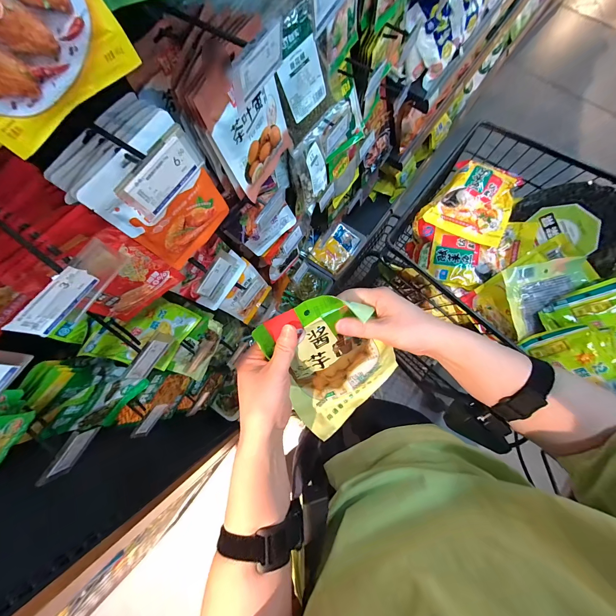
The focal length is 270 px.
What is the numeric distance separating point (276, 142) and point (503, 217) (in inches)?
19.76

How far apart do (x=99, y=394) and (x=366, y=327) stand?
514 millimetres

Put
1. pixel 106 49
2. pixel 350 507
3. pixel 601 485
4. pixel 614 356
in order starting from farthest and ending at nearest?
pixel 614 356 > pixel 350 507 > pixel 601 485 > pixel 106 49

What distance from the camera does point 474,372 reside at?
0.963 feet

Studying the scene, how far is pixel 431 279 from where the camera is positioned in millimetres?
493

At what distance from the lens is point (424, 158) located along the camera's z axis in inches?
54.45

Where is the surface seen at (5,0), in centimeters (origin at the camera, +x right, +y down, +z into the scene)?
(-17.4, -17.6, 15.6)

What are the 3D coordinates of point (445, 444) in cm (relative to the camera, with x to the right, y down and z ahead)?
(20.8, 20.7, 41.3)

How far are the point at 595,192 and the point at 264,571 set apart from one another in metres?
0.763

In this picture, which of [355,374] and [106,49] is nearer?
[106,49]

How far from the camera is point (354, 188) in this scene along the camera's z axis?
1100 millimetres

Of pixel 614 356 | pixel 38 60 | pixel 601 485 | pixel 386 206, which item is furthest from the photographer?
pixel 386 206

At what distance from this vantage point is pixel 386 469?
1.165ft

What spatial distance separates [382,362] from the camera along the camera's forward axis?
370mm

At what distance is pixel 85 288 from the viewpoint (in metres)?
0.250

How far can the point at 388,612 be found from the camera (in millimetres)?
211

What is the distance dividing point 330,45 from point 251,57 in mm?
298

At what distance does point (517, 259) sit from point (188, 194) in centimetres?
63.7

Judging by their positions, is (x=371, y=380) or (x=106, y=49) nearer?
(x=106, y=49)

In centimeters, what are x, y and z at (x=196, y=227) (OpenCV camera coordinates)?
(-16.1, -11.5, 39.4)

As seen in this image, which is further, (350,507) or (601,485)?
(350,507)

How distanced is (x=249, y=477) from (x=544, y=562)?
0.243m

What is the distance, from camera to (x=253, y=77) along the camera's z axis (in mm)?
274
